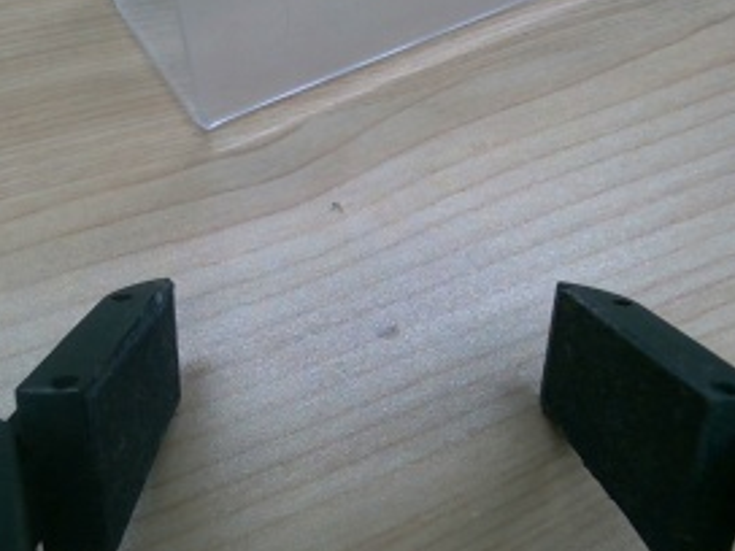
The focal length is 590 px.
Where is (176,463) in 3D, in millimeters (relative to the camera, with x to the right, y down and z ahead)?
(-33, 33, 99)

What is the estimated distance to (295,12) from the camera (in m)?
0.15

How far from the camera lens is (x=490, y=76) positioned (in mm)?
154

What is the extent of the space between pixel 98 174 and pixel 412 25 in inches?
3.56

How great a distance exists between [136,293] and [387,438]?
0.05 m

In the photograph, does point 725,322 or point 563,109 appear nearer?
point 725,322

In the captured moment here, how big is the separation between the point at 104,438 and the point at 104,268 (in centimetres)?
6.2

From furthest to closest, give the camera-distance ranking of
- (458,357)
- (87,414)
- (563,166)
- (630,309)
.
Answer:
(563,166), (458,357), (630,309), (87,414)

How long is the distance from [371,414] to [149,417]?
0.04m

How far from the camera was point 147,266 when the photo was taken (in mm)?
117

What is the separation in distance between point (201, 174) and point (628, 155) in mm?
99

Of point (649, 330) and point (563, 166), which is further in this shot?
point (563, 166)

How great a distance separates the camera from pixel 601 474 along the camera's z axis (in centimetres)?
8.3

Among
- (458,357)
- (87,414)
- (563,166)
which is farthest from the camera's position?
(563,166)

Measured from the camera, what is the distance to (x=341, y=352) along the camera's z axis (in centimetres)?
11.2

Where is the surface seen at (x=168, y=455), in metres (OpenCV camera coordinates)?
(-0.035, 0.032, 0.100)

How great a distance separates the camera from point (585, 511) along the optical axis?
103mm

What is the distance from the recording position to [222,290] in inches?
4.58

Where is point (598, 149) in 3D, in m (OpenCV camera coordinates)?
(0.054, -0.029, 0.145)

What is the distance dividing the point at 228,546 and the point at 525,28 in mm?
148

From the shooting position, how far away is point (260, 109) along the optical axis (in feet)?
0.47

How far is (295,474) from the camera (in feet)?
0.33
